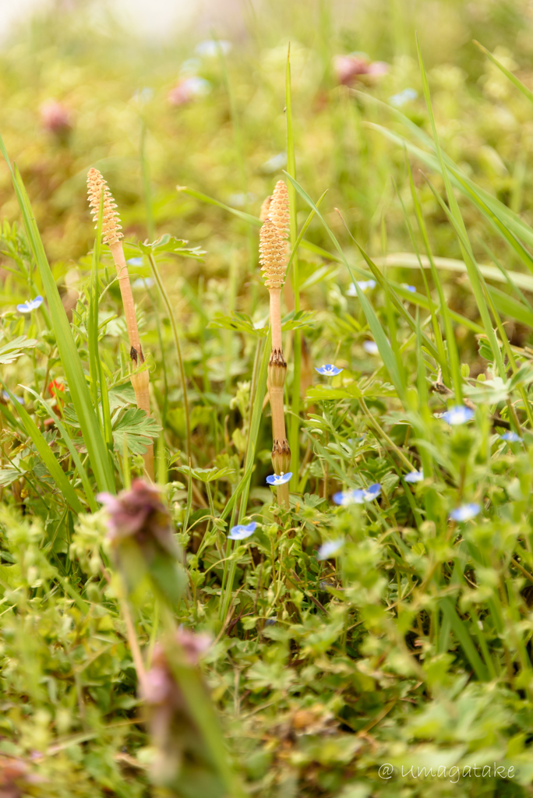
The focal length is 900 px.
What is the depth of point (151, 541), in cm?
30.6
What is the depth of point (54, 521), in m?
0.439
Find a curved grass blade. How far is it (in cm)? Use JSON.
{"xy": [70, 450], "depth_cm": 40.2}
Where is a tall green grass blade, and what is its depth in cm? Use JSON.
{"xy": [294, 283], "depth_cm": 46.1}
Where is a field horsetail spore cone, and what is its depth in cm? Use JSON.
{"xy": [273, 286], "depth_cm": 41.0}
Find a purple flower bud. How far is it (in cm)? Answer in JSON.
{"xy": [139, 517], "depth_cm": 30.6}
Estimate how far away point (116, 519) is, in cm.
31.0
